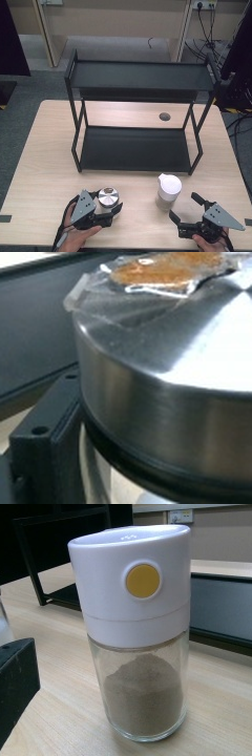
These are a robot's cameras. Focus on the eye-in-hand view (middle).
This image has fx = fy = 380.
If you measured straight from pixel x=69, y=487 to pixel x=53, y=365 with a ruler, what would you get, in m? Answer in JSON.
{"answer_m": 0.170}

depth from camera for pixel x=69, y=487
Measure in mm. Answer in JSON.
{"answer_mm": 86}

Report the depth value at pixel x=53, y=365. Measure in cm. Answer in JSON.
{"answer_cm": 24.9}

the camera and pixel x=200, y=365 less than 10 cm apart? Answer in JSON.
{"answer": true}

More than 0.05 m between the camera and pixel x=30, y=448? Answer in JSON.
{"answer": true}

